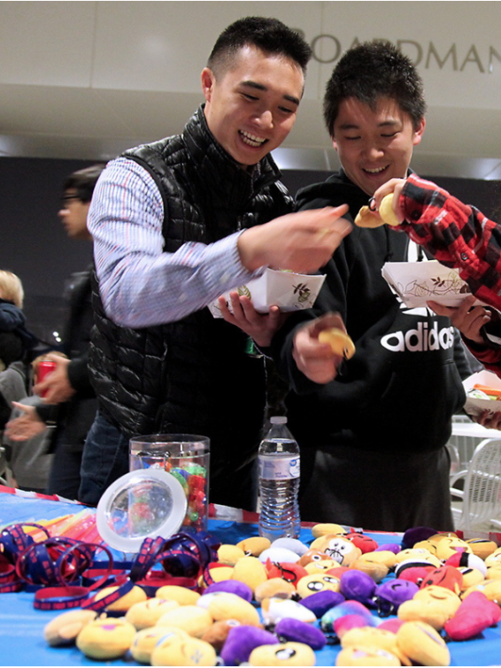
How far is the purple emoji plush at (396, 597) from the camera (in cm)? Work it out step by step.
Edges: (375, 590), (418, 590)
Actual span ~ 6.1 cm
Span in the image = 418 - 375 = 43 px
Focal length ~ 630 px
Distance = focal length * actual span / span in the image = 630 * 6.1 / 43 = 89.4 cm
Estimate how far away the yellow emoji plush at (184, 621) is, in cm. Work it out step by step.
Edges: (165, 613), (210, 626)
Actual span ~ 5.7 cm
Span in the image = sqrt((210 - 165)**2 + (626 - 613)**2) = 47 px
Distance = focal length * actual span / span in the image = 630 * 5.7 / 47 = 76.4 cm
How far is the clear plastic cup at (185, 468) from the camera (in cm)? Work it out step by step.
Edges: (181, 434), (182, 531)
Actual span ~ 18.7 cm
Span in the image = sqrt((182 - 181)**2 + (531 - 434)**2) = 97 px
Distance = focal length * actual span / span in the image = 630 * 18.7 / 97 = 121.5 cm
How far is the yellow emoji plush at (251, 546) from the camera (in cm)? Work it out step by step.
Edges: (236, 544), (271, 543)
Actual span ~ 6.1 cm
Span in the image = sqrt((271 - 236)**2 + (544 - 543)**2) = 35 px
Distance = focal length * actual span / span in the image = 630 * 6.1 / 35 = 109.8 cm
